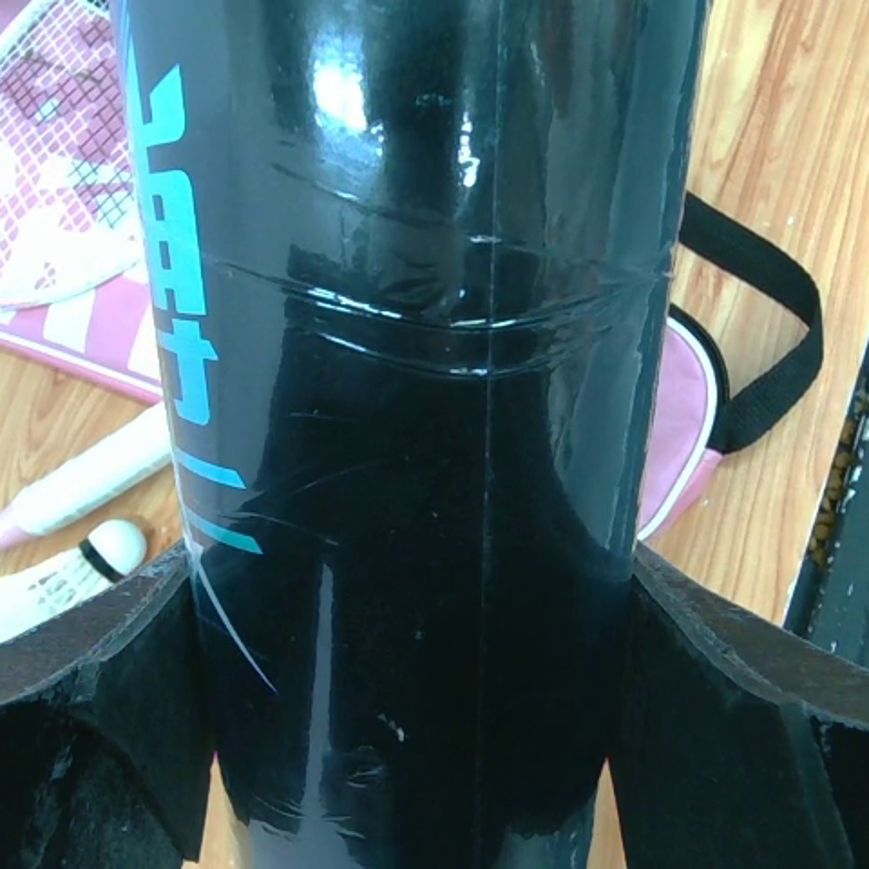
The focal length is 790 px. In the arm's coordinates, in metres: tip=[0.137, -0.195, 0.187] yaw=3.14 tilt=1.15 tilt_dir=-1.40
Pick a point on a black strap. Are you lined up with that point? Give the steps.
Black strap: at (734, 248)
Going straight down, the gripper lands at: (417, 533)
Error right in the image: about 0.067 m
Error up in the image: about 0.130 m
Image right, in the arm's axes = (cos(yaw), sin(yaw)) = (cos(3.14), sin(3.14)) = (-1.000, 0.002)
Image up, in the arm's axes = (-sin(yaw), cos(yaw)) = (-0.002, -1.000)
Move = error right * image right + error up * image up = 0.067 * (-1.000, 0.002) + 0.130 * (-0.002, -1.000) = (-0.067, -0.130) m
New position = tip + move = (0.137, -0.195) + (-0.067, -0.130) = (0.070, -0.325) m
Length of the move = sqrt((-0.067)^2 + (-0.130)^2) = 0.146 m
Lined up (within 0.02 m)? 0.146 >= 0.02, so no
